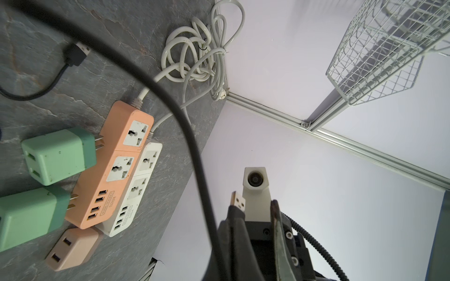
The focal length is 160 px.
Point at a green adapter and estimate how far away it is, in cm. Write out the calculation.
Location: (60, 153)
Endpoints: (58, 131), (70, 175)
Apparent size = √((70 - 58)² + (175 - 131)²) = 46 px
True size ≈ 4.4 cm
Depth = focal length × true size / apparent size = 160 × 4.4 / 46 = 15.3 cm
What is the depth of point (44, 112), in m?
0.15
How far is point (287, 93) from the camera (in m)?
0.59
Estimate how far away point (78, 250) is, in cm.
21.2
